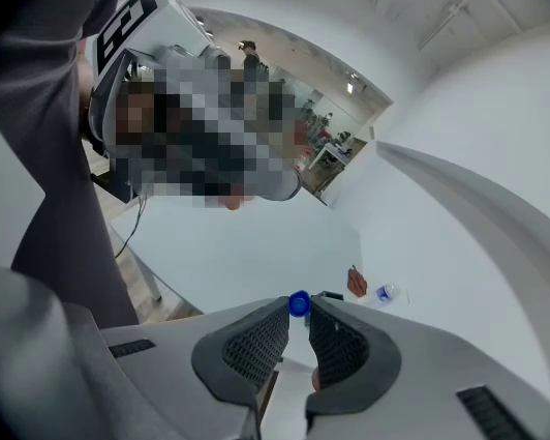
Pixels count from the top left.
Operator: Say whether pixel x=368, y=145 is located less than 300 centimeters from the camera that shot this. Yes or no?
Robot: Yes.
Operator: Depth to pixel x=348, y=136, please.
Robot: 397.3 centimeters.
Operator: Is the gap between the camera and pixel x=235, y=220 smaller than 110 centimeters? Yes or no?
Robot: Yes.
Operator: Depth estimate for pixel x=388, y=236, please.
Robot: 75.4 centimeters.
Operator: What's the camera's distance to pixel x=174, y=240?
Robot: 41.8 centimeters.
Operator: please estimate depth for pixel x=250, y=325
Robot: 6.9 centimeters.
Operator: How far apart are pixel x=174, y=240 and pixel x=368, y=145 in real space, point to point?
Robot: 250.9 centimeters.
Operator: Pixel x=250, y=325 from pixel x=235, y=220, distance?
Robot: 53.6 centimeters.
